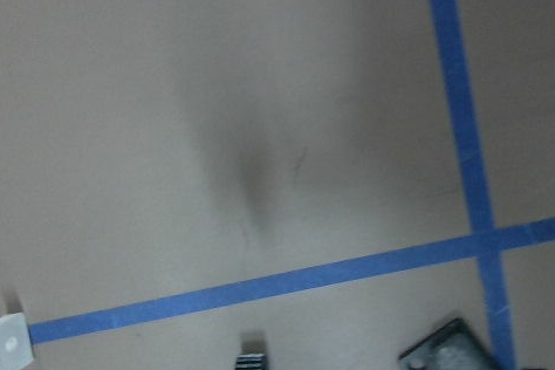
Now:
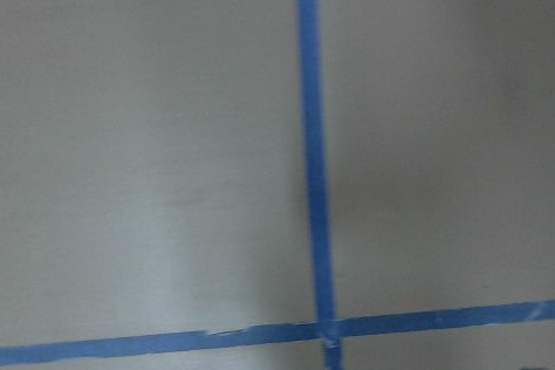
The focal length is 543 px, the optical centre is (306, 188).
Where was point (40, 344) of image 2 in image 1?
out of view
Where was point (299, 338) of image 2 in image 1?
out of view
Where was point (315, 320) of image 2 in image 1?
out of view
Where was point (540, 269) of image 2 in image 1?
out of view
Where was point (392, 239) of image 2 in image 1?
out of view
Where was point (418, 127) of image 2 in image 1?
out of view
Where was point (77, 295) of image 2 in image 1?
out of view
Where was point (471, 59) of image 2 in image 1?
out of view
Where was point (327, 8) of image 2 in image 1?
out of view
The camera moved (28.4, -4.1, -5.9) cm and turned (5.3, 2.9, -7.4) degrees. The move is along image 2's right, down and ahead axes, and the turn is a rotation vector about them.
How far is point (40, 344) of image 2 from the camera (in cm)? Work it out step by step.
Match in image 1: out of view, so can't triangulate
Estimated depth ≈ 28.7 cm
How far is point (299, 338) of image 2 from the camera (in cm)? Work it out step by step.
Match in image 1: out of view, so can't triangulate
Estimated depth ≈ 28.0 cm
